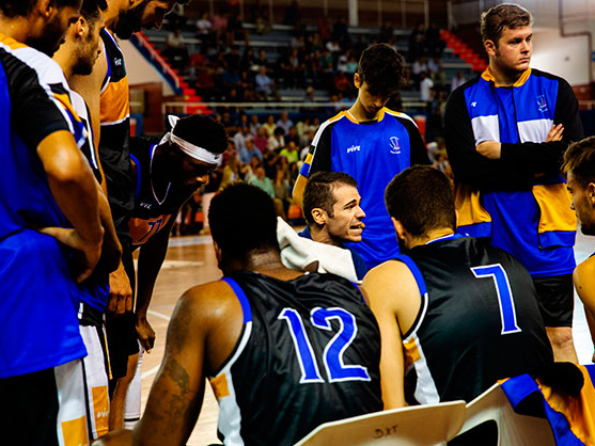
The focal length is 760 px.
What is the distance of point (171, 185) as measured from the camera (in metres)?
3.28

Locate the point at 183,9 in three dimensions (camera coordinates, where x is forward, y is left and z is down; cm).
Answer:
(2369, 353, -662)

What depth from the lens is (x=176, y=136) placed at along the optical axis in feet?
10.3

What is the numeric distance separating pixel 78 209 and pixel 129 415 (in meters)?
1.82

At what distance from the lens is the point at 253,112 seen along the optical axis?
19.9 m

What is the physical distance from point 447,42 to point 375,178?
2547 centimetres

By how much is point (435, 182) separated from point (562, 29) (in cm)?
2752

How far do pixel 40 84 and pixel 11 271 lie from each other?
0.47 meters

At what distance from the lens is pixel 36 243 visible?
1.96 meters

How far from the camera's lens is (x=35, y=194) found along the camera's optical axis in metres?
1.98

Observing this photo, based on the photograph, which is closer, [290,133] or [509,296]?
[509,296]

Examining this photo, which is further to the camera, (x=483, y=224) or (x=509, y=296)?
(x=483, y=224)

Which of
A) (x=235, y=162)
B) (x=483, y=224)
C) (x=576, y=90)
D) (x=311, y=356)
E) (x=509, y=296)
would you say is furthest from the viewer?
(x=576, y=90)

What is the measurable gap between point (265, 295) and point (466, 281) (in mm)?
683

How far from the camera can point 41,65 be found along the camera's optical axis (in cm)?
194

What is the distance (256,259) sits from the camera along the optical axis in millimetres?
2134

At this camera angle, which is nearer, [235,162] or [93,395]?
[93,395]

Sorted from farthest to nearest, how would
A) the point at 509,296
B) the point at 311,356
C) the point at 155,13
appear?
1. the point at 155,13
2. the point at 509,296
3. the point at 311,356

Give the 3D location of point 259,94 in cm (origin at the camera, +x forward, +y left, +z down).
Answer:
(2062, 104, -348)

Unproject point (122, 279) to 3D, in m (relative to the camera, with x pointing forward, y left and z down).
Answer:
(2.70, 0.61, 0.20)

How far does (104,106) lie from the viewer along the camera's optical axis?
2895 millimetres

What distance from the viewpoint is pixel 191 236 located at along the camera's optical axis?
53.3ft

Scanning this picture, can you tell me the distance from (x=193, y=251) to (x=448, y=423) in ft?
38.1
